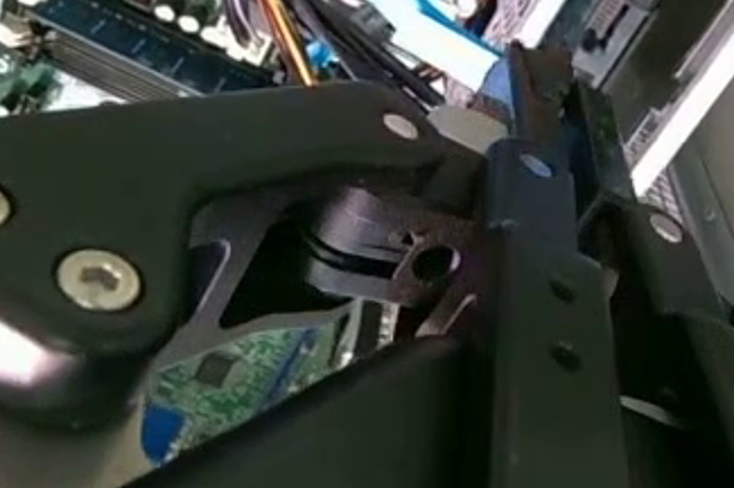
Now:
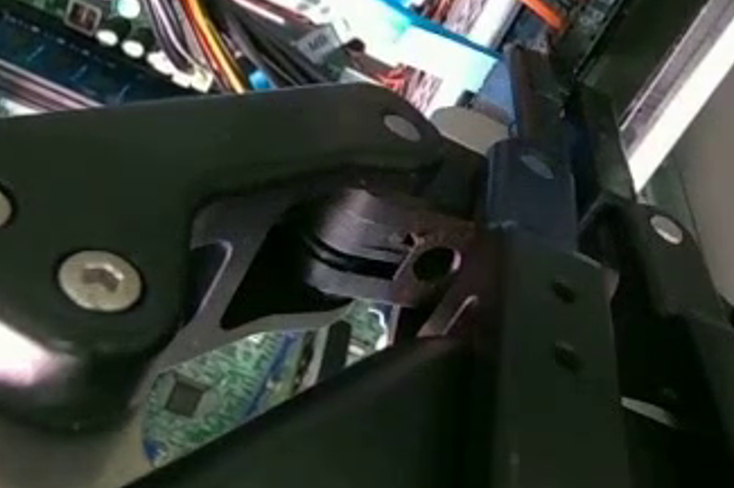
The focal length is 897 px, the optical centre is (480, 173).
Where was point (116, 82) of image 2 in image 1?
[171, 55]
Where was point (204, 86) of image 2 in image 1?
[256, 59]
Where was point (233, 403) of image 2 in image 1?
[261, 373]
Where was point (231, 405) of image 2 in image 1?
[258, 375]
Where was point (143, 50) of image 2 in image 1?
[198, 26]
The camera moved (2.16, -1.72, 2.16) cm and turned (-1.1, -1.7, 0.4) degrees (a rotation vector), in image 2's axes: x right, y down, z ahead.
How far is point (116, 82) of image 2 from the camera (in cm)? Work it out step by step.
In image 1: (171, 55)
Lens distortion: small
Without the rotation = (171, 55) rotated by (1.1, 1.7, -0.4) degrees = (199, 41)
Shift in x = 199 - 116 = 83 px
Pixels from centre = 199 - 480 = -281 px
Depth = (focal length * move right - pixels from centre * move ahead) / shift = (897 * 2.16 - (-281) * 2.16) / 83 = (1937.52 - (-606.96)) / 83 = 2544.48 / 83 = 30.7 cm
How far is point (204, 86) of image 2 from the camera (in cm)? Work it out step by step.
In image 1: (256, 59)
Lens distortion: small
Without the rotation = (256, 59) rotated by (1.1, 1.7, -0.4) degrees = (283, 44)
Shift in x = 283 - 204 = 79 px
Pixels from centre = 283 - 480 = -197 px
Depth = (focal length * move right - pixels from centre * move ahead) / shift = (897 * 2.16 - (-197) * 2.16) / 79 = (1937.52 - (-425.52)) / 79 = 2363.04 / 79 = 29.9 cm
